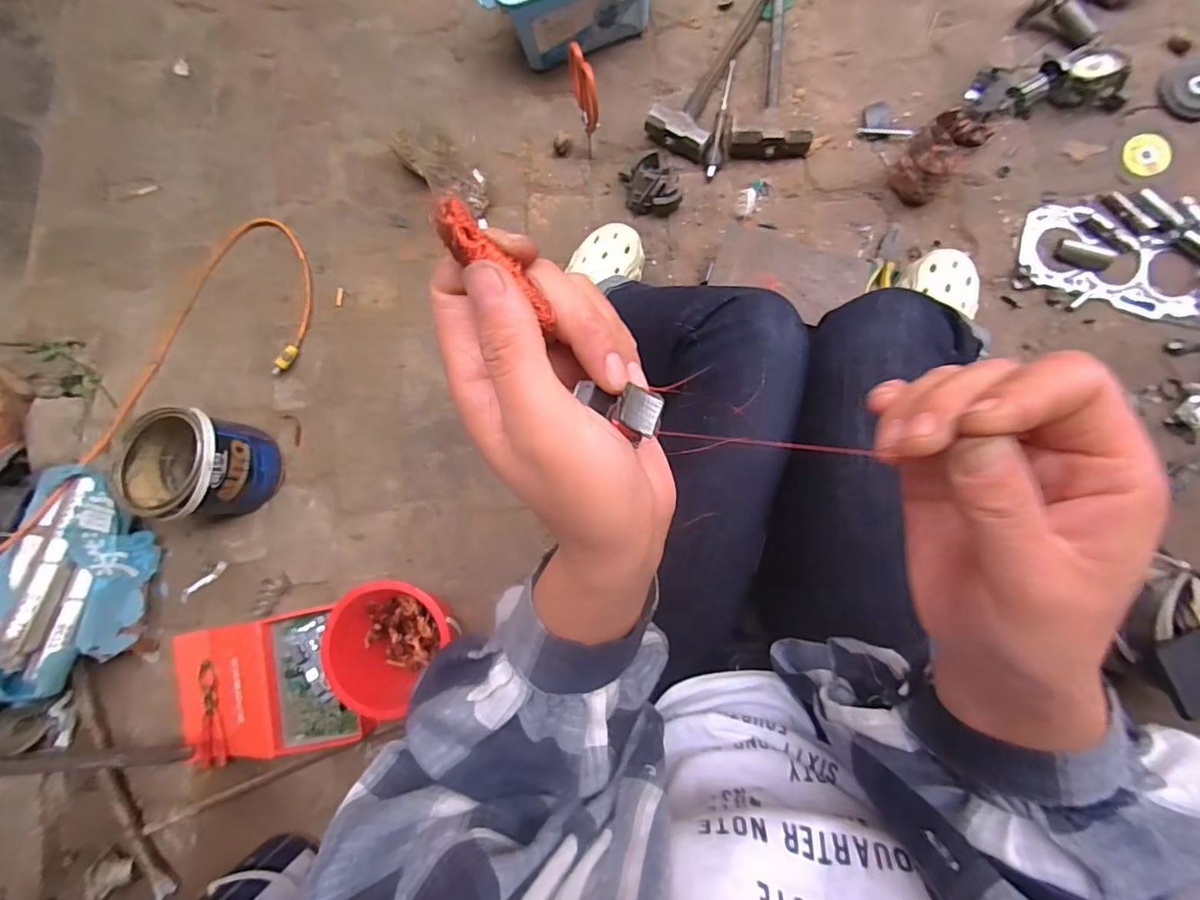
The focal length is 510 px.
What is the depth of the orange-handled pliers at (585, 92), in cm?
77.6
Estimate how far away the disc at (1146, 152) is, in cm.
71.4
